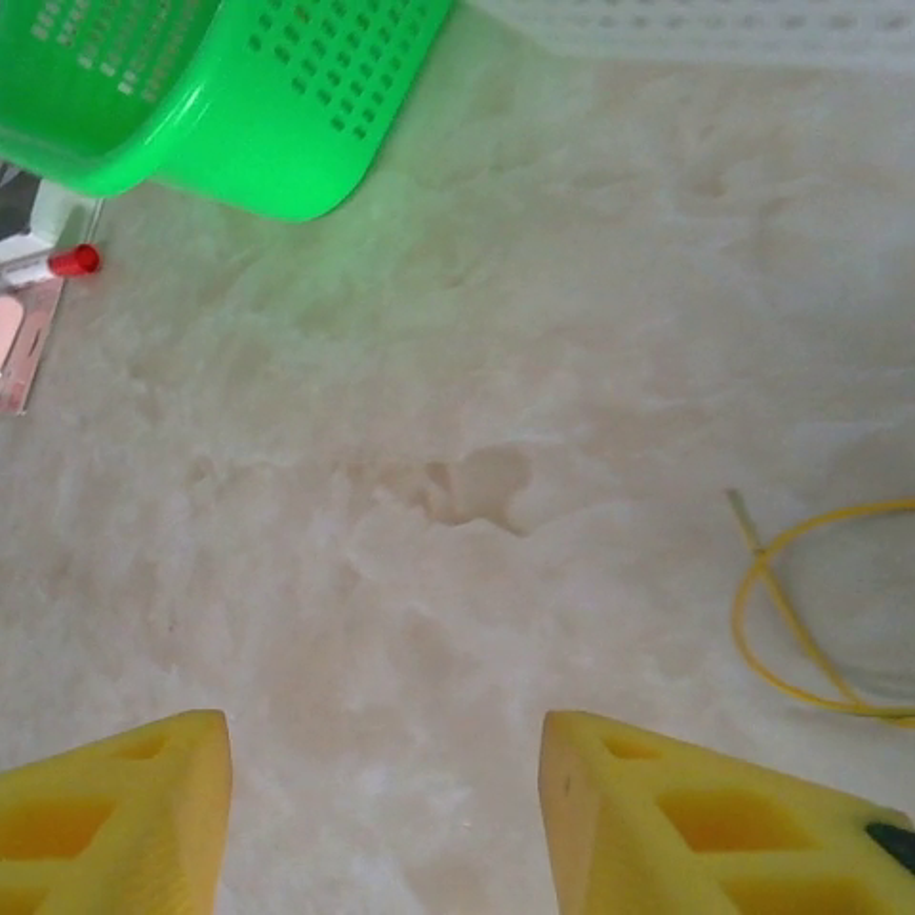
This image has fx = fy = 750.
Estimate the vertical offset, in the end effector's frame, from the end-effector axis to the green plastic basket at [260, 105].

7.2 centimeters up

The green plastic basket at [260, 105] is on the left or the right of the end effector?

left

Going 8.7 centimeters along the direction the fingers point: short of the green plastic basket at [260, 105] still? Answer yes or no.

yes

